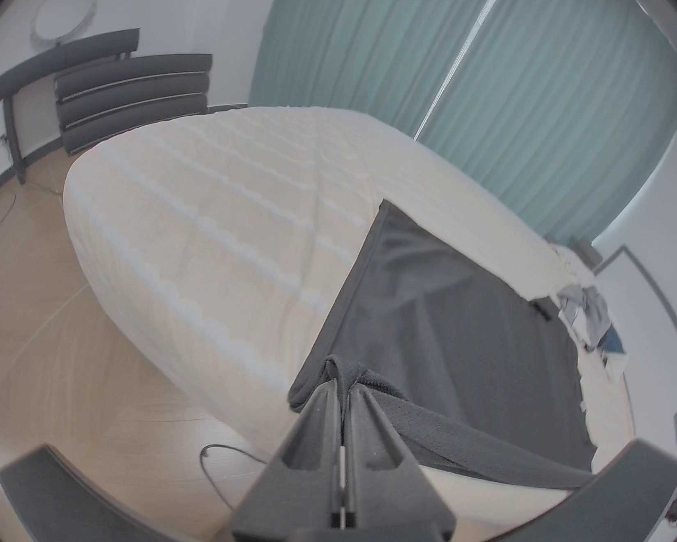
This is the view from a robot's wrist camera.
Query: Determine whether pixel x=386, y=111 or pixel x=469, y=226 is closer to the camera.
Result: Pixel x=469, y=226.
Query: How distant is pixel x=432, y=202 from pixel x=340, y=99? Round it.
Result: 152 cm.
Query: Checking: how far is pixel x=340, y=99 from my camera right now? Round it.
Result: 141 cm.
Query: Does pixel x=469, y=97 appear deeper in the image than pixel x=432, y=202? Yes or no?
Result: Yes.
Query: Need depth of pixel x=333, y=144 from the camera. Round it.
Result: 50 cm.
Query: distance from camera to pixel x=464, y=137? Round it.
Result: 122 cm.
